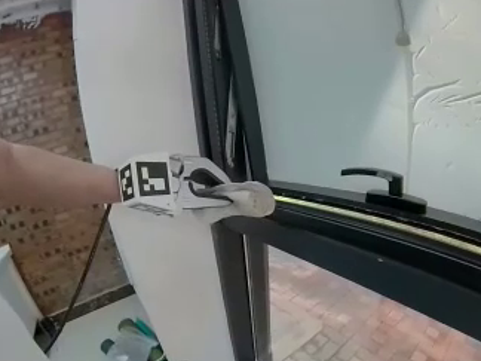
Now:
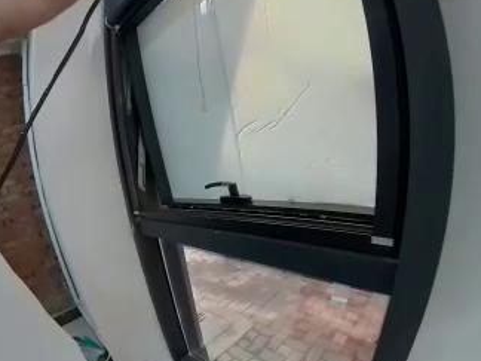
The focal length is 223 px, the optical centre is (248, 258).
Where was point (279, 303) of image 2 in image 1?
[352, 305]
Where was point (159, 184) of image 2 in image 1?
[251, 157]
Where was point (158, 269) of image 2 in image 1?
[236, 267]
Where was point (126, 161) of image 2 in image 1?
[211, 121]
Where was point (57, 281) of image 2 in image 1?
[111, 256]
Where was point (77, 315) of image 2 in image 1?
[132, 293]
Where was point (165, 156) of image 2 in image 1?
[265, 119]
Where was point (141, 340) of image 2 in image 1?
[206, 347]
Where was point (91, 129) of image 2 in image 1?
[160, 76]
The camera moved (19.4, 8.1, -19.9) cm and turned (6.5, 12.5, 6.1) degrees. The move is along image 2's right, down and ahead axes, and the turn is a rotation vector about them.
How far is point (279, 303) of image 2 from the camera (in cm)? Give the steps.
Same point in image 1: (352, 305)
Lens distortion: too large to triangulate
Estimated depth ≈ 177.7 cm
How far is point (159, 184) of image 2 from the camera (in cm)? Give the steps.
Same point in image 1: (251, 157)
Lens distortion: too large to triangulate
Estimated depth ≈ 77.6 cm
